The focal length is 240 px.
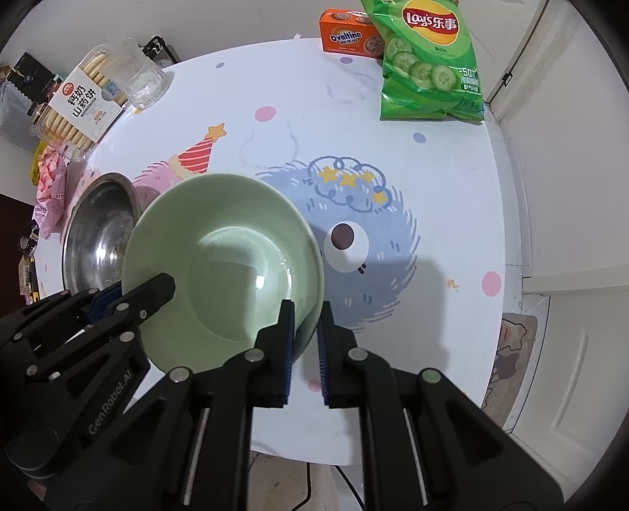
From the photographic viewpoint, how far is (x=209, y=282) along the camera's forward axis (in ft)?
0.528

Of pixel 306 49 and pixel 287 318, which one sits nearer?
pixel 287 318

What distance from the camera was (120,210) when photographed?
240 mm

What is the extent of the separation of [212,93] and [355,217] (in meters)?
0.258

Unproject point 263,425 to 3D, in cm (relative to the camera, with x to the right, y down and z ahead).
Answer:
(-4.1, 17.8, 19.2)

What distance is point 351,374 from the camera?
7.1 cm

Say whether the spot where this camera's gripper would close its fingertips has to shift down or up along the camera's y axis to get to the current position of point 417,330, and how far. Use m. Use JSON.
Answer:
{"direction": "down", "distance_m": 0.037}

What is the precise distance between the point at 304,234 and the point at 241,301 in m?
0.075

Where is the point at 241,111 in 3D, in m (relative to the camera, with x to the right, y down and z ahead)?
(-0.075, -0.163, 0.251)

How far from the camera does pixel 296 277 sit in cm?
15.3

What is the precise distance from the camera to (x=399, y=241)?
202mm

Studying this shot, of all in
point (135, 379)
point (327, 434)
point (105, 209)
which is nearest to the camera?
point (135, 379)

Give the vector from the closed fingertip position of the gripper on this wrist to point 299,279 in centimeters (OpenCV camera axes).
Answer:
(-0.4, -1.7, 1.8)

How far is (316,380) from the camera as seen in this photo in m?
0.193

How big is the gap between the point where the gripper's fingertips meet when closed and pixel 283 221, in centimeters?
5.2

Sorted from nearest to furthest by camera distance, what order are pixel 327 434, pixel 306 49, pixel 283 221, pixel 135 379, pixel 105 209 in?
pixel 135 379, pixel 283 221, pixel 327 434, pixel 105 209, pixel 306 49

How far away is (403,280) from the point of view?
0.643 feet

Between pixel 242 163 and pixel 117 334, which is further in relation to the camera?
pixel 242 163

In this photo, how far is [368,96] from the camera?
230 mm

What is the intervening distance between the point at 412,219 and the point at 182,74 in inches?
16.17

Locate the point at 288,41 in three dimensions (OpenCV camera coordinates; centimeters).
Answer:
(-2.4, -31.3, 26.8)

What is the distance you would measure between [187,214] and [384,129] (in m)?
0.205

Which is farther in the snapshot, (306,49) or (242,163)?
(306,49)

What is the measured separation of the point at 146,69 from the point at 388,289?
0.441m

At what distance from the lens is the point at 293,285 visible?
0.155 meters

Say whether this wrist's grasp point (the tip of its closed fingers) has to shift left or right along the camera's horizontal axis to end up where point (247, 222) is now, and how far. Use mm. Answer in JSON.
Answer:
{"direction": "left", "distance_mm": 38}
